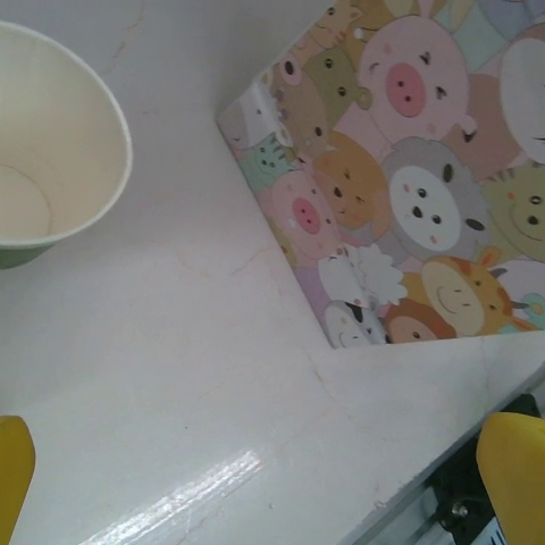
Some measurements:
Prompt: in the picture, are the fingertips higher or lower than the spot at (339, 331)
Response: lower

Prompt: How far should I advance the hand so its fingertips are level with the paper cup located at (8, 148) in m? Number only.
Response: 0.175

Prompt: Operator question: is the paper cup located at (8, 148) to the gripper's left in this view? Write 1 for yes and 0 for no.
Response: 1

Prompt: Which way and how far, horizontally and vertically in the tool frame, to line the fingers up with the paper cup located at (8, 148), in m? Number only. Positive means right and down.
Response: (-0.132, -0.028)

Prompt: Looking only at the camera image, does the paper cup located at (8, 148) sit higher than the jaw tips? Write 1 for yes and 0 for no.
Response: 1

